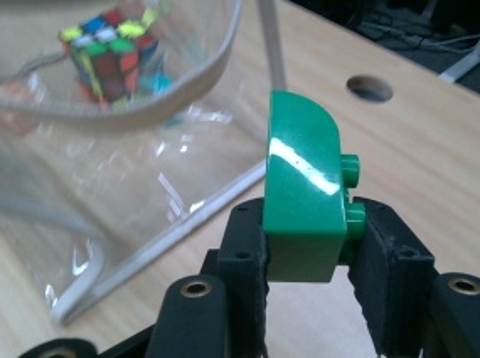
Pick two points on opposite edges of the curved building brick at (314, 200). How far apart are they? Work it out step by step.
True span ≈ 5.2 cm
Endpoints: (314, 103), (314, 281)
Span in pixels = 281 - 103 = 178 px
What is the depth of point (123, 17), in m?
0.303
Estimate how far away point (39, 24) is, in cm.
39.5
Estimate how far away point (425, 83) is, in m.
0.401
